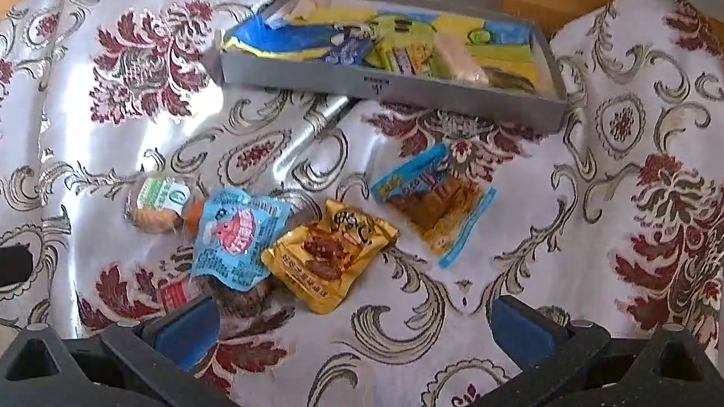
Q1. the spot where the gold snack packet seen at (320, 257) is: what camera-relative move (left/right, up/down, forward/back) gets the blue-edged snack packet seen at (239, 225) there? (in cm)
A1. 6.0 right, 2.4 down, 0.4 forward

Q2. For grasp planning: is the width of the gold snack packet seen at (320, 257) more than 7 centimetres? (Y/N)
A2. N

